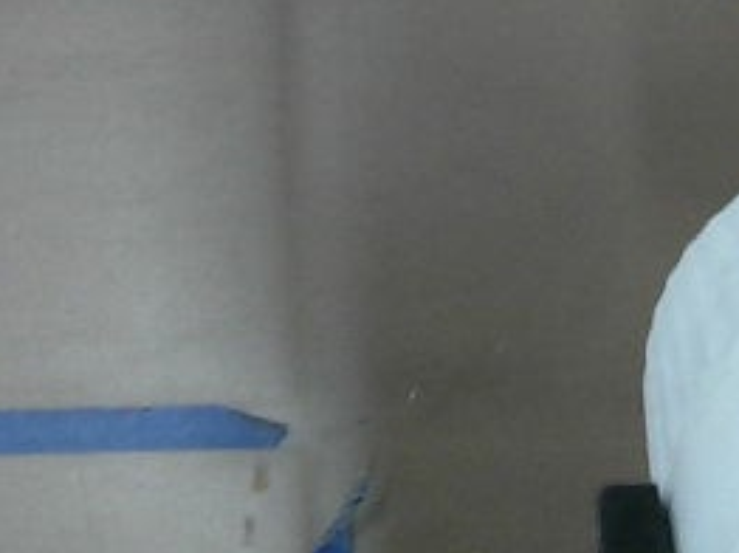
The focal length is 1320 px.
distance from the surface at (627,246) to the surface at (193,529) = 5 in
distance from the surface at (221,60) to the surface at (514,249) = 3 in
distance from the surface at (345,150) to the surface at (404,410) = 2 in
estimated depth of the surface at (291,509) = 12 in
lens-to-surface at (345,150) distance = 11 in
the surface at (627,246) depth estimate = 11 in
